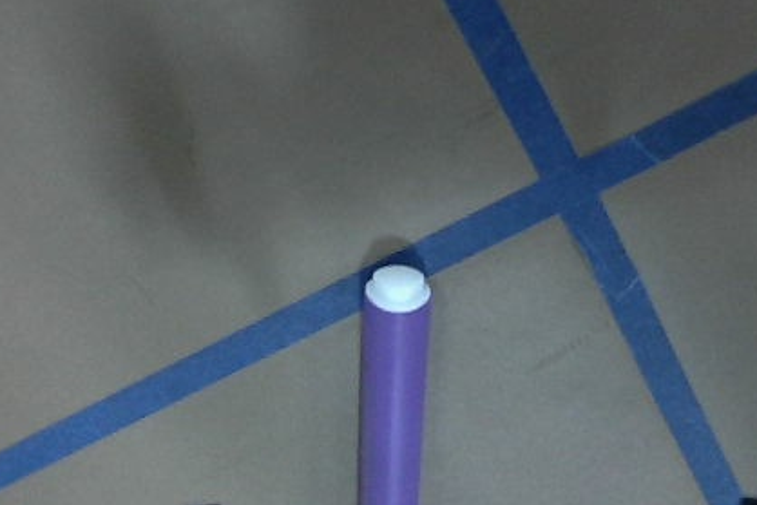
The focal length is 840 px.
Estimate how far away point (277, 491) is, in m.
0.226
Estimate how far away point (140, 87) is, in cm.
18.2
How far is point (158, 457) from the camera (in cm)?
22.0
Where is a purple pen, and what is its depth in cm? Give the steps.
Pixel: (395, 310)
Edges: (360, 457), (420, 459)
Span in the image = sqrt((420 - 360)^2 + (459 - 457)^2) = 60 px
Actual span: about 1.5 cm
Distance from the camera = focal length * actual span / span in the image = 840 * 1.5 / 60 = 21.0 cm
